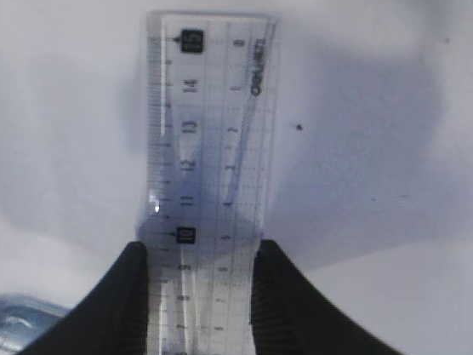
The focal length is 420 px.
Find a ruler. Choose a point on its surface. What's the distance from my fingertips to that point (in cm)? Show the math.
Where the fingertips would meet: at (198, 252), depth ≈ 12.1 cm
Ruler: at (211, 61), depth ≈ 9.5 cm
Forward = object depth - fingertip depth = 9.5 - 12.1 = -2.6 cm
Right of the fingertips ≈ 0.3 cm
Down from the fingertips ≈ -4.9 cm
Straight-line distance = √(forward² + right² + down²) = √((-2.6)² + 0.3² + (-4.9)²) = 5.6 cm
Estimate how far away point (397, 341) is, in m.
0.140
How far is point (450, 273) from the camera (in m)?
0.126
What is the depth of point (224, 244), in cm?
11.6
